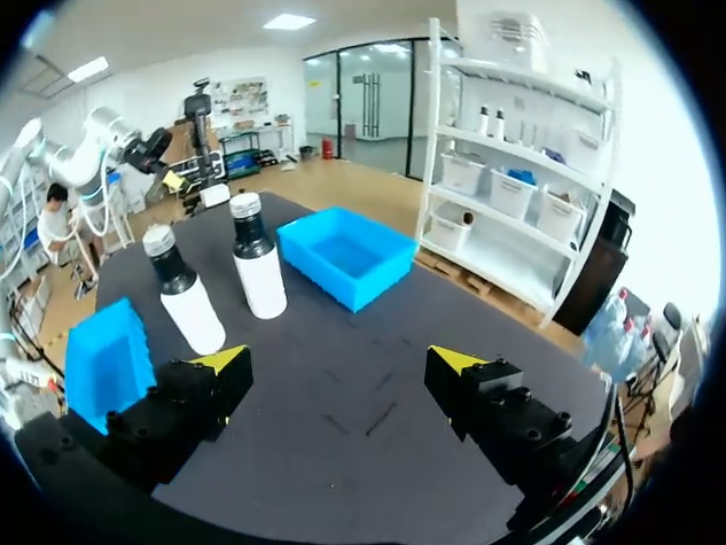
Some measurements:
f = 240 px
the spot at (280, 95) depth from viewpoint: 11.9 ft
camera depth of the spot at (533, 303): 4.2 ft
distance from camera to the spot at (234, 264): 1.6 ft
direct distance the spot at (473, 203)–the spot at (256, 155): 12.5 ft
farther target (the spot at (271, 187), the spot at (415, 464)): The spot at (271, 187)
